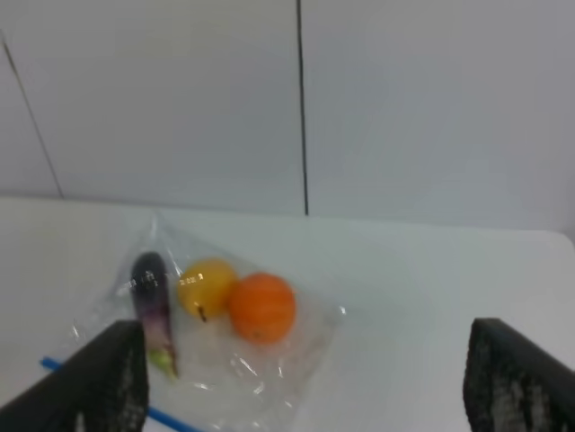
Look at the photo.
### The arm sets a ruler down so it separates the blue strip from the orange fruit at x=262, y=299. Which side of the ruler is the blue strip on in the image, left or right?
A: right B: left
B

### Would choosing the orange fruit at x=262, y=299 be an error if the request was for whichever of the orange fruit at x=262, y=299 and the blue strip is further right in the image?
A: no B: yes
A

